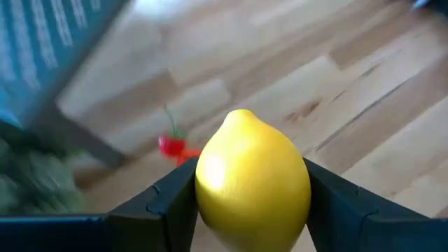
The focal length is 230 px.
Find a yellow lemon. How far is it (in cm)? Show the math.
Position in the image: (254, 188)
Edges: (201, 154), (303, 224)
Size in the image = sqrt((303 - 201)^2 + (224 - 154)^2) = 124 px
True size: about 4.4 cm
Distance = focal length * true size / size in the image = 230 * 4.4 / 124 = 8.2 cm
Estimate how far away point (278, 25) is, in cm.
32.0
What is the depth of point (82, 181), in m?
0.24
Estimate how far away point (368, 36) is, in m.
0.33
